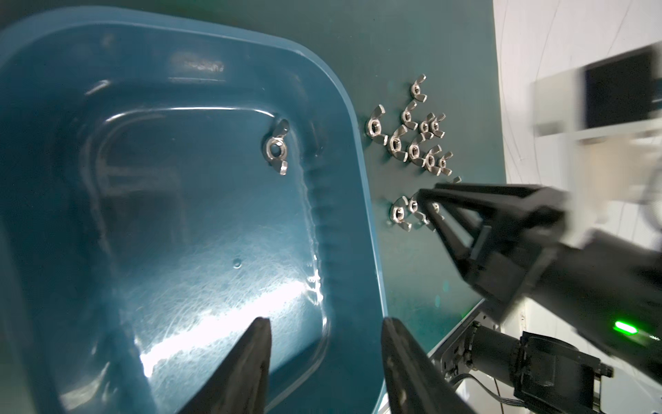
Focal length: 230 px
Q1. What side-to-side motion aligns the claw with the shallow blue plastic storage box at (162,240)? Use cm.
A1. left 10.4 centimetres

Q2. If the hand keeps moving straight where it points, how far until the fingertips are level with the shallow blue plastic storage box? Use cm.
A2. 5.7 centimetres

